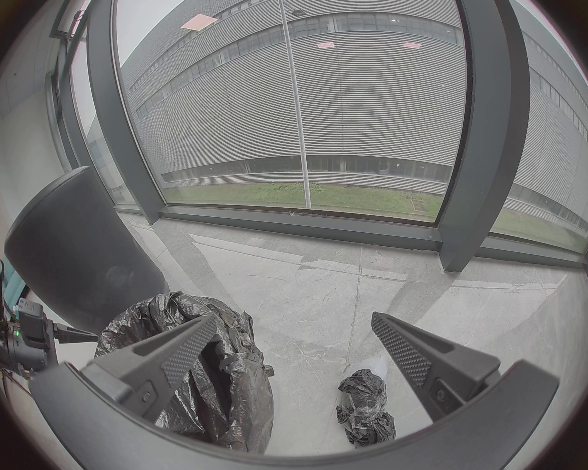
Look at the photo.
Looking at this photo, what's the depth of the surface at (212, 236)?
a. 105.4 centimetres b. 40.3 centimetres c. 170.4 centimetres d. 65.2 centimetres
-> d
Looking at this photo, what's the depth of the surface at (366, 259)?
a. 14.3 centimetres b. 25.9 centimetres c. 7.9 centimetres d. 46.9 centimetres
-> d
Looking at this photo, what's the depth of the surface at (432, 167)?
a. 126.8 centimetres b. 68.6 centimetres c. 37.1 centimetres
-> c
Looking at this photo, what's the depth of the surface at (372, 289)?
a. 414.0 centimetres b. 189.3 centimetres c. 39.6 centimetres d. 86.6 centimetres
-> c
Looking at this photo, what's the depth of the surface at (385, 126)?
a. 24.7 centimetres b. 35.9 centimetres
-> b
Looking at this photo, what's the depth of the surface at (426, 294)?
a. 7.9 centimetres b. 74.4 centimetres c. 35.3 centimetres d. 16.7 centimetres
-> c
